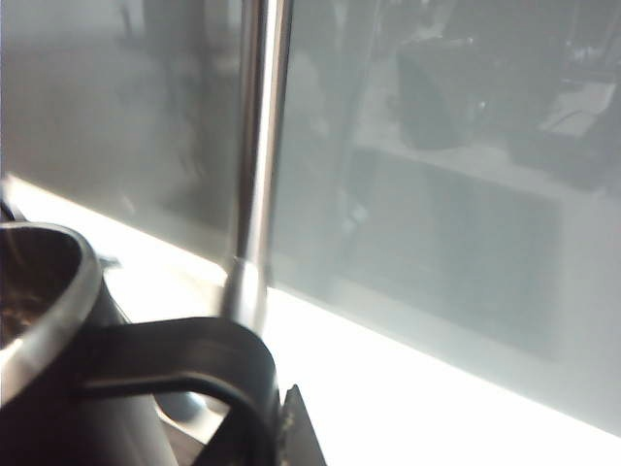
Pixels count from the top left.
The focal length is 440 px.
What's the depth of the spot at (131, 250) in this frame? 427 millimeters.
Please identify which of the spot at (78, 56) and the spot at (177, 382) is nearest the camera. I'd say the spot at (177, 382).
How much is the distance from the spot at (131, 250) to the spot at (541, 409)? Somewhere around 377 millimeters.
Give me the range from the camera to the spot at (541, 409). 330 millimeters or so.
